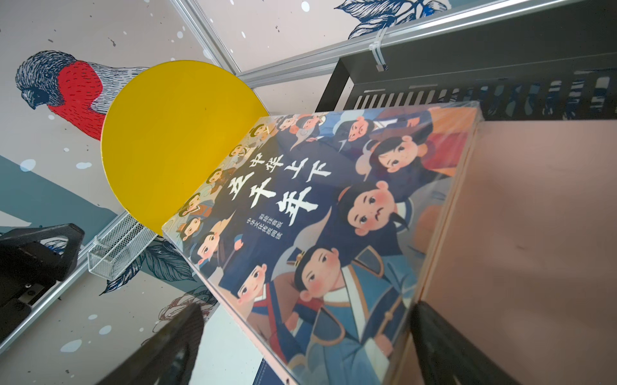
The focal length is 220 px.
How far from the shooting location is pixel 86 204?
19.00 inches

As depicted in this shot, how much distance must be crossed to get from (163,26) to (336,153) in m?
0.60

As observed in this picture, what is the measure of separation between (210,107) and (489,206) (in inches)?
10.26

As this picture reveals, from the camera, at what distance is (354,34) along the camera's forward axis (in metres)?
0.37

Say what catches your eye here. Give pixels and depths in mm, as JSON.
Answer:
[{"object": "pink board", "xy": [534, 233], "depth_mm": 107}]

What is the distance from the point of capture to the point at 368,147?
0.502 feet

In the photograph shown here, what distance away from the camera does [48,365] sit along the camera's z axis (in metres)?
0.49

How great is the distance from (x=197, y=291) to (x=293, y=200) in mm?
704

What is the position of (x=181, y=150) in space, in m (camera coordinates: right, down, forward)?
(-0.133, -0.038, 0.229)

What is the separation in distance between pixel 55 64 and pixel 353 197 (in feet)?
2.06

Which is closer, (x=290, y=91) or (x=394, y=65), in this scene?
(x=394, y=65)

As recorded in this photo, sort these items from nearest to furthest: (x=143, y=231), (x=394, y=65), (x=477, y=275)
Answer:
(x=477, y=275) → (x=394, y=65) → (x=143, y=231)

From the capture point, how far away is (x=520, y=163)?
129 mm

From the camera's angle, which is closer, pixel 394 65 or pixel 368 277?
pixel 368 277

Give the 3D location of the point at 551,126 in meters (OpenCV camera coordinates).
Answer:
(0.151, -0.037, 0.134)

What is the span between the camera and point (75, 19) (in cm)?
42.0

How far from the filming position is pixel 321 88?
50.2 centimetres

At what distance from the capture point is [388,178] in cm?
12.9
